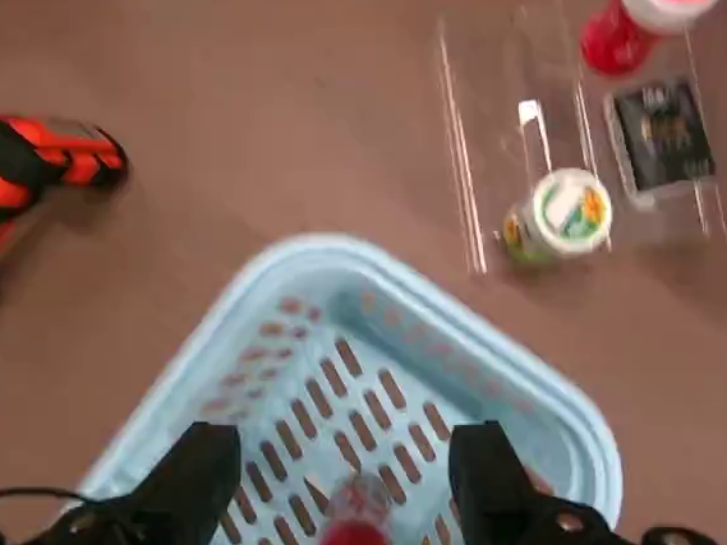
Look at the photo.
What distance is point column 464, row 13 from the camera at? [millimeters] 463 mm
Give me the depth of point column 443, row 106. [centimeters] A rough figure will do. 46 cm
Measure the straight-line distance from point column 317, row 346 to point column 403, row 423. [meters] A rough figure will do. 0.10 m
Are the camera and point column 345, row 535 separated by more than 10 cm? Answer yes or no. yes
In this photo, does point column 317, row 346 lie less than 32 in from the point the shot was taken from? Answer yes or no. yes
